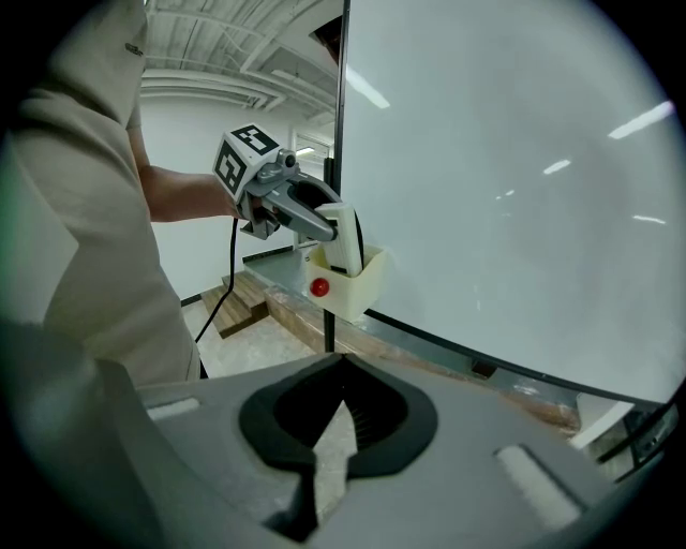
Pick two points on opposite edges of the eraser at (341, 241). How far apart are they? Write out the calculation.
True size: about 9.7 cm
Edge pixels: (336, 203), (346, 273)
Apparent size = sqrt((346 - 336)^2 + (273 - 203)^2) = 71 px
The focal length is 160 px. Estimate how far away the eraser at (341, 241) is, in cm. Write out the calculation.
Distance from the camera = focal length * true size / apparent size = 160 * 9.7 / 71 = 21.9 cm
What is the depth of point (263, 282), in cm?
176.5
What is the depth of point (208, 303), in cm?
145.9
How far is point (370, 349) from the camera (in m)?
0.878
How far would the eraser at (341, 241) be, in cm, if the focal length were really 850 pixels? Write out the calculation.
Distance from the camera = focal length * true size / apparent size = 850 * 9.7 / 71 = 116.1 cm
